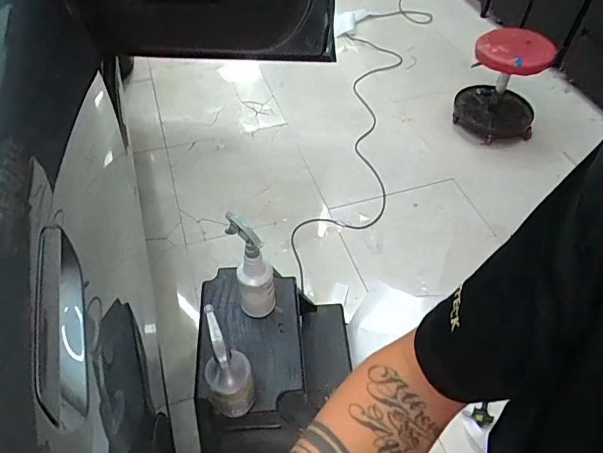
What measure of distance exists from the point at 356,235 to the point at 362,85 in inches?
46.47

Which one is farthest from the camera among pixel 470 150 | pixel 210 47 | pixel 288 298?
pixel 470 150

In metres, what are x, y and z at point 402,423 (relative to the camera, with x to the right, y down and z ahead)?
(0.072, 0.140, 0.313)

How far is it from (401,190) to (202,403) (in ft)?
4.490

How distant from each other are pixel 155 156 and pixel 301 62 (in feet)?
2.785

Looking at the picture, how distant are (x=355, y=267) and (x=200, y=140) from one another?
43.98 inches

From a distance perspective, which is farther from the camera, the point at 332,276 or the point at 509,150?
the point at 509,150

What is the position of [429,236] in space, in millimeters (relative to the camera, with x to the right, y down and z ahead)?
(575, 46, 1972)

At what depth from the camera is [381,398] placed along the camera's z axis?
0.317m

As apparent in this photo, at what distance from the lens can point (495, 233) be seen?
6.594 ft

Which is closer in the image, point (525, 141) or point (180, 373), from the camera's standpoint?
point (180, 373)

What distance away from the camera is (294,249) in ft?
6.273

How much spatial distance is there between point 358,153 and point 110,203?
4.017 ft

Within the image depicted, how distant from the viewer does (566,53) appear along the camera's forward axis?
2370 mm

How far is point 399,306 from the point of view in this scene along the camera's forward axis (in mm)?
1676

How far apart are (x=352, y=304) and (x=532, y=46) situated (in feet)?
4.550

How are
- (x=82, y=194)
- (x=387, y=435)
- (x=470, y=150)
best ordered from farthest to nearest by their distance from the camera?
(x=470, y=150) > (x=82, y=194) > (x=387, y=435)

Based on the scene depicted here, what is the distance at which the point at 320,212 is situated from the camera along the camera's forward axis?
2.049 meters

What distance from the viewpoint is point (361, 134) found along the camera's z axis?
91.57 inches

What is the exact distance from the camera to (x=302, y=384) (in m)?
1.060

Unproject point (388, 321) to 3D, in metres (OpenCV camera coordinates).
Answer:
(0.324, 0.352, 1.640)

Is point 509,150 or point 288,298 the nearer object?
point 288,298

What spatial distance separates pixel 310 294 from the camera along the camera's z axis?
5.995ft
